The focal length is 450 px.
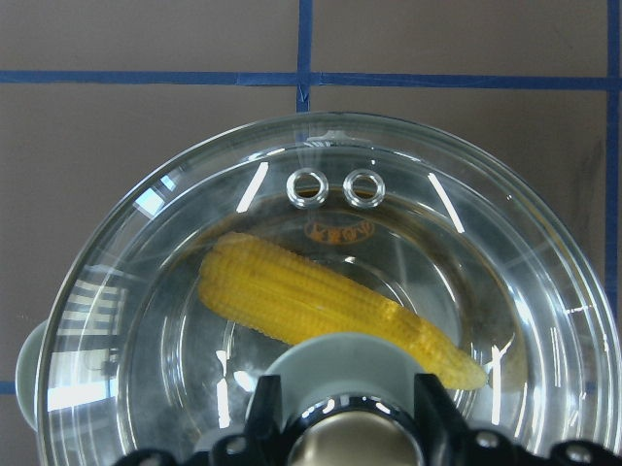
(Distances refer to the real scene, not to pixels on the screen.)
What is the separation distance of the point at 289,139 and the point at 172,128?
17.1 cm

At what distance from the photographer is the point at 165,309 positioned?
9.27 inches

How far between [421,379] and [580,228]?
0.268m

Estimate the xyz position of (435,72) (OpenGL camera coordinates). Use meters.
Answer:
(0.092, 0.123, -0.348)

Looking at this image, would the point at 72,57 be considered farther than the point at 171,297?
Yes

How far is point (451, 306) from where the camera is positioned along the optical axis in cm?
25.8

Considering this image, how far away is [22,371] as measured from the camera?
223mm

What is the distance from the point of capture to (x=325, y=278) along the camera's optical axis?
253 millimetres

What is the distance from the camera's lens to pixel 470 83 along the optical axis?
0.348 metres

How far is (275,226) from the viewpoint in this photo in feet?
0.787

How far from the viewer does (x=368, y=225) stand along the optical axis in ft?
0.808

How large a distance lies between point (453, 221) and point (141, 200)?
0.149m

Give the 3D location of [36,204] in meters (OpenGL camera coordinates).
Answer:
(-0.215, 0.020, -0.343)

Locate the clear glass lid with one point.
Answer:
[147,292]

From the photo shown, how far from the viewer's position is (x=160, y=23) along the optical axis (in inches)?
13.60

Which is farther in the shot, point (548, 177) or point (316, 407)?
point (548, 177)

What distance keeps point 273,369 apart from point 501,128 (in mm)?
279

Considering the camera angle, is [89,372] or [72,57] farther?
[72,57]
